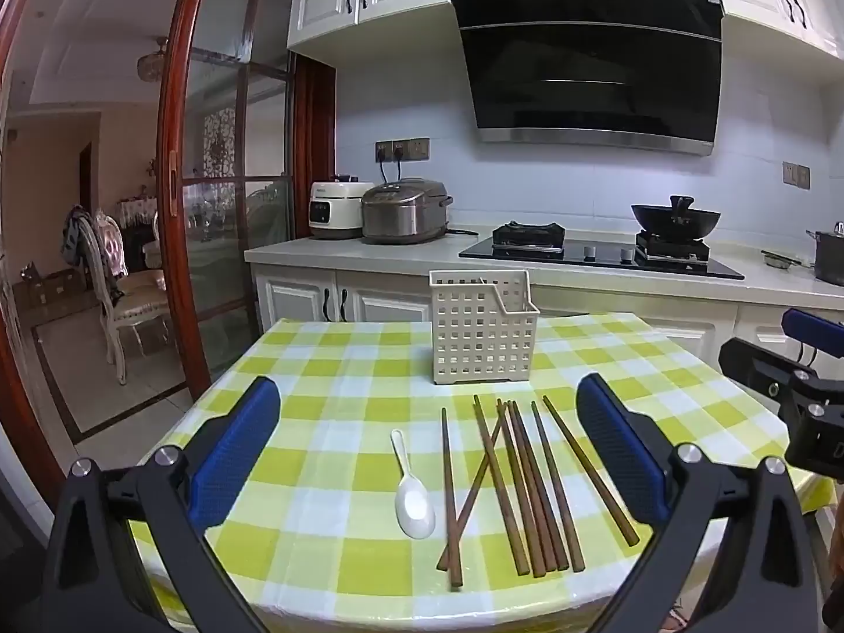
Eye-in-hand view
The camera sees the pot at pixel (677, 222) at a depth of eighty centimetres.
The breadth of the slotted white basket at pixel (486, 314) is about fourteen centimetres.
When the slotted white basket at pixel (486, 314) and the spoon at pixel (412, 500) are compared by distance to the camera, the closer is the spoon.
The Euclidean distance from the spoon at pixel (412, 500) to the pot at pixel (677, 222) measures ninety-four centimetres.
